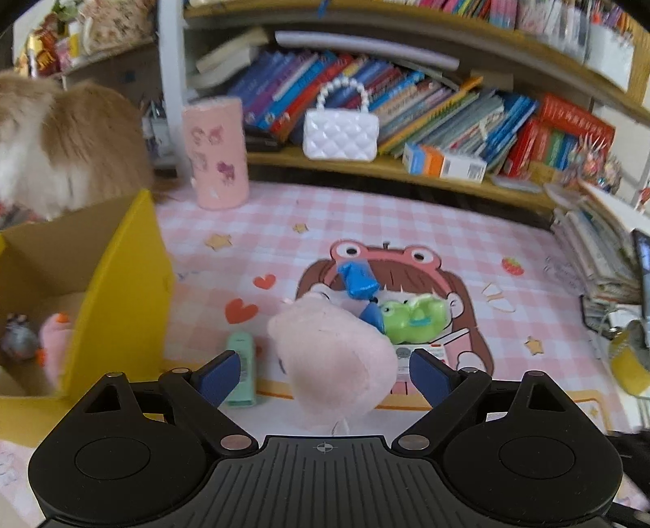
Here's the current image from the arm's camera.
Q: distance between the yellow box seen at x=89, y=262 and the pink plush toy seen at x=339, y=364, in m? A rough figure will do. 0.31 m.
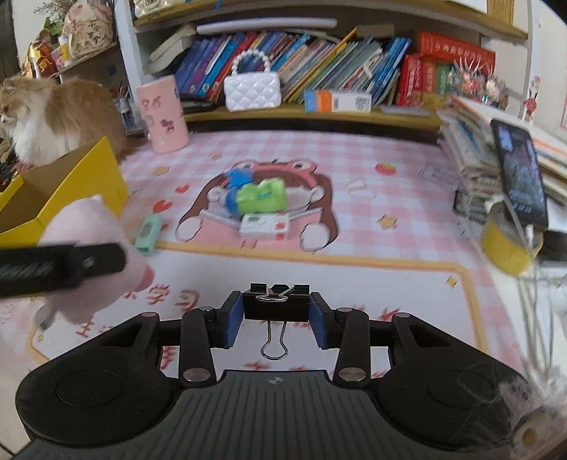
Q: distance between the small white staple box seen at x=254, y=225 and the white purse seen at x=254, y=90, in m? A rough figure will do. 0.38 m.
